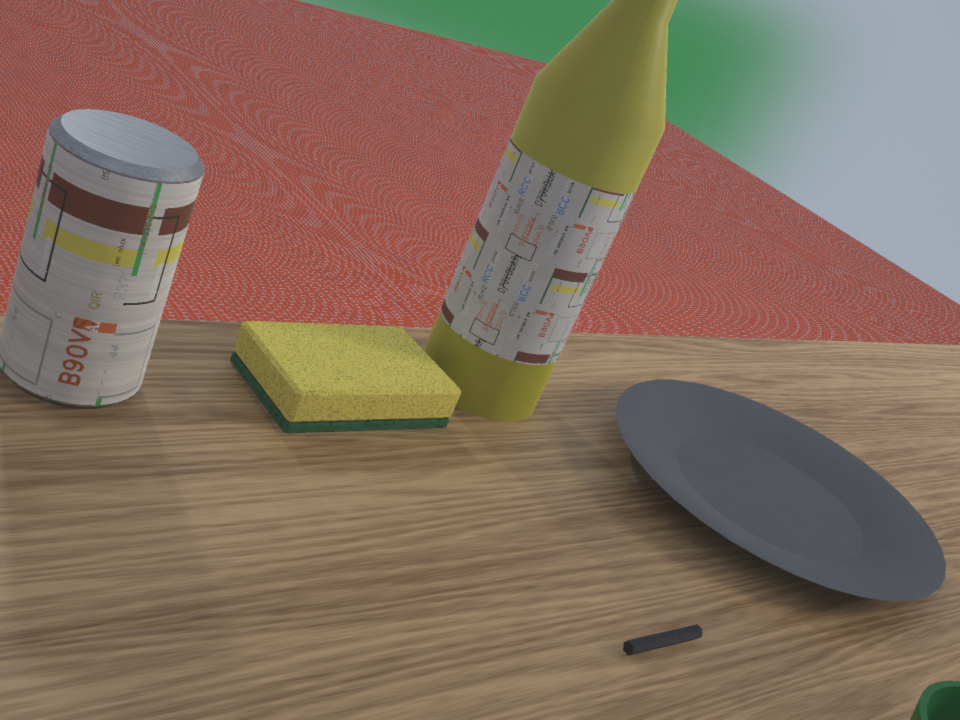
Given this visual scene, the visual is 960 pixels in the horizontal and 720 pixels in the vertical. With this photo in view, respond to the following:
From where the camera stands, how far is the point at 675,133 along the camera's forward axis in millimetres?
6105

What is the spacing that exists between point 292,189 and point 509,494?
105.63 inches

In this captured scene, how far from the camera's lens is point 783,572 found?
25.12 inches

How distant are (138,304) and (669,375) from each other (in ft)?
1.440

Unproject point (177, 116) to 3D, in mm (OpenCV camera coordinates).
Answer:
(-884, -711, 3337)

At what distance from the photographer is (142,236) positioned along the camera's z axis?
484 millimetres

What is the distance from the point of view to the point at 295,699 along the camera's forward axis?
1.363ft

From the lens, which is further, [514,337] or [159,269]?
[514,337]

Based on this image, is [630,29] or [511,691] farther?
[630,29]

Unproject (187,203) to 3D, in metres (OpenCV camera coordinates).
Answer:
(-0.127, -0.068, 0.495)

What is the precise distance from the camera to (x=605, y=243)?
632 mm

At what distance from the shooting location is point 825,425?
2.833ft

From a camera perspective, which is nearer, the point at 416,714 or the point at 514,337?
the point at 416,714

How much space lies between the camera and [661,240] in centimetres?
415.3

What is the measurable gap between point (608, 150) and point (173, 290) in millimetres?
1925

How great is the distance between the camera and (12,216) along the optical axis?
240.0 cm

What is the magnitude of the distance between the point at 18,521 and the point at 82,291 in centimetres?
10.3
